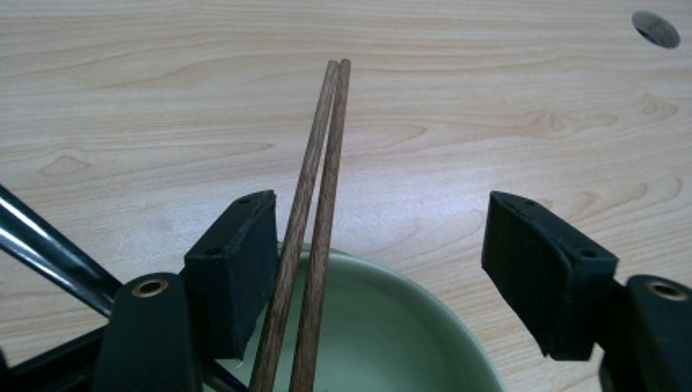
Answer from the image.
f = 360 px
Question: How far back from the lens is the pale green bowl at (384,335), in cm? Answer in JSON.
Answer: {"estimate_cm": 13.0}

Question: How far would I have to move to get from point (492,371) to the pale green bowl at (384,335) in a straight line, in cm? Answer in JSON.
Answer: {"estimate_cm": 3.9}

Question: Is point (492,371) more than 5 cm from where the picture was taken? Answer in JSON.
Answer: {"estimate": true}

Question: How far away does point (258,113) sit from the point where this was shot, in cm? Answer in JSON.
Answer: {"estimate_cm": 21.1}

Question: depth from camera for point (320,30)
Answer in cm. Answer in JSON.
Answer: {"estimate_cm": 25.0}

